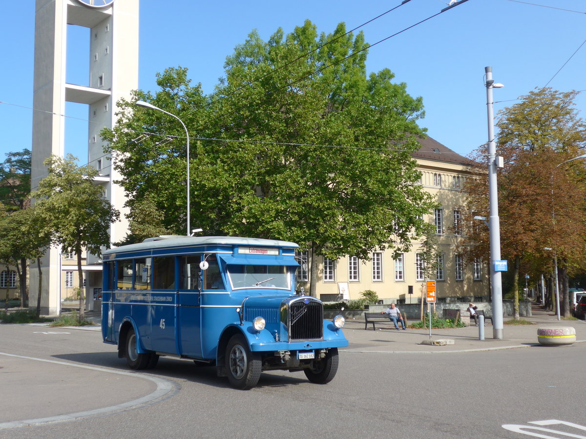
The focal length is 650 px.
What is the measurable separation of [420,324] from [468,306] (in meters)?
7.47

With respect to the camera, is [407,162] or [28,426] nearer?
[28,426]

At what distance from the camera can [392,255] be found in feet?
130

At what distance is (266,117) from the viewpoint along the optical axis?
112ft

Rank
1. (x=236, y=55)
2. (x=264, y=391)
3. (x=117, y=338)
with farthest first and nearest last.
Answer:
(x=236, y=55) > (x=117, y=338) > (x=264, y=391)

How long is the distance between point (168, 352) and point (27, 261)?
62.0m

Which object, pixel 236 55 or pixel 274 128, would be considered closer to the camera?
pixel 274 128

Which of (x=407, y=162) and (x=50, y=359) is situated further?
(x=407, y=162)

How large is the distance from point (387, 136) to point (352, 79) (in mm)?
7175

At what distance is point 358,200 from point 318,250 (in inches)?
140

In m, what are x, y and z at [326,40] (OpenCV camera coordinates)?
(2.38, -12.54, 45.34)

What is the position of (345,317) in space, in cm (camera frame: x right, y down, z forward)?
(315, 587, 3878)

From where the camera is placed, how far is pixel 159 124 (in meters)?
36.4

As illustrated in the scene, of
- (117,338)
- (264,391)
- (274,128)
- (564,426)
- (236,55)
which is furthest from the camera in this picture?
(236,55)

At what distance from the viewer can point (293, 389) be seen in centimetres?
1127

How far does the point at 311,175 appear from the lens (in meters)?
33.3

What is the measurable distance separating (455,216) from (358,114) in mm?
26664

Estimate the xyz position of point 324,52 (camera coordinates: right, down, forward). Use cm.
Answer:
(215, -1162, 4497)

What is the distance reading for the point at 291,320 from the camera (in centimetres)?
1116

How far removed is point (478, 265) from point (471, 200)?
26961 mm

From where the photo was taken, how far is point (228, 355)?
11414mm

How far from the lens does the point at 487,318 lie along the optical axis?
3441 cm

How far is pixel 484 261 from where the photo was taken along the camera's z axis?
38.2 meters
